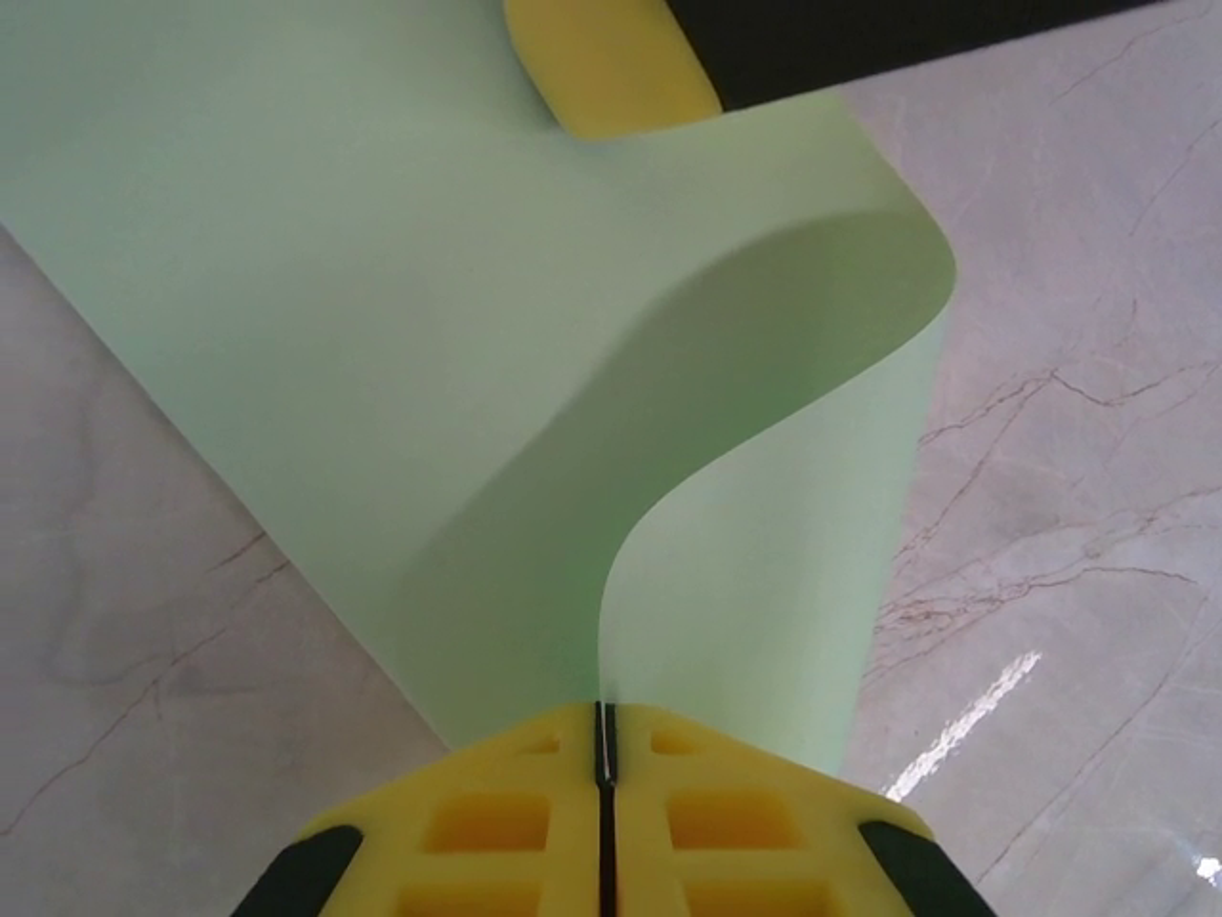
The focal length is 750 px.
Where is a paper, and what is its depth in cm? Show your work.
Location: (478, 348)
Opposite edges: (114, 348), (925, 402)
Span in the image = √((925 − 114)² + (402 − 348)²) = 813 px
True span ≈ 11.3 cm
Depth = focal length × true span / span in the image = 750 × 11.3 / 813 = 10.4 cm
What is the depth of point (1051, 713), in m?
0.138
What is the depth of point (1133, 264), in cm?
13.6
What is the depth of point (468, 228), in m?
0.094
